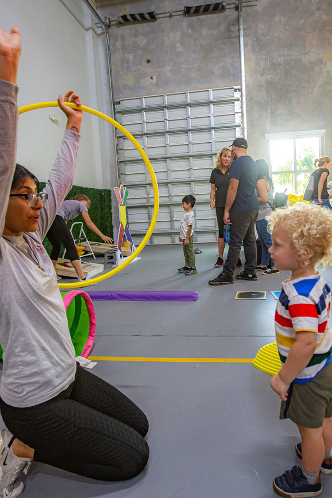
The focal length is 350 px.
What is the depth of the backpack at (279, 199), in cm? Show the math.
Endpoints: (280, 192), (280, 207)
True span ≈ 25.7 cm
Span in the image = 207 - 192 = 15 px
Distance = focal length × true span / span in the image = 350 × 25.7 / 15 = 599.7 cm
